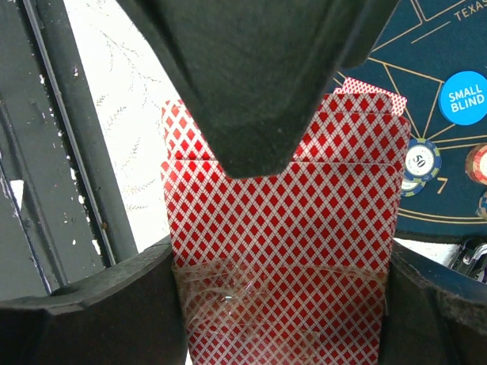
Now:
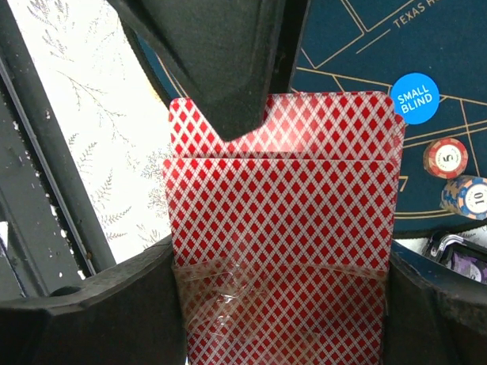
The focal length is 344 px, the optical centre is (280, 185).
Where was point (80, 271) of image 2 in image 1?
[94, 241]
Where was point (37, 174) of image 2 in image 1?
[60, 134]
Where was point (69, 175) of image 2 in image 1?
[93, 138]
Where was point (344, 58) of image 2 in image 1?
[397, 47]
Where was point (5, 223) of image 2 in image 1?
[20, 182]
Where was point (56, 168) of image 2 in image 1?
[79, 130]
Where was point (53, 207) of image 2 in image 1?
[73, 171]
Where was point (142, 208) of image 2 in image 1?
hidden
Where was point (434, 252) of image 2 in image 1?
[467, 260]
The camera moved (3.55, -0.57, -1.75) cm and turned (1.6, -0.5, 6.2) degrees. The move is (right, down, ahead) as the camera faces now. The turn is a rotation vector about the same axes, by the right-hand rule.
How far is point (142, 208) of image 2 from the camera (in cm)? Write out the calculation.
In image 1: hidden, so can't triangulate
Estimated depth ≈ 34.8 cm
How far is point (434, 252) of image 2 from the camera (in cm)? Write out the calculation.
In image 1: (467, 260)
Lens distortion: small
Without the rotation = (467, 260) rotated by (-1.6, 0.5, -6.2) degrees = (480, 249)
Shift in x = 480 - 434 = 46 px
Pixels from centre = 480 - 280 = 200 px
Depth = (focal length · move right - pixels from centre · move ahead) / shift = (344 · 3.55 - 200 · (-1.75)) / 46 = (1221.2 - (-350)) / 46 = 1571.2 / 46 = 34.2 cm
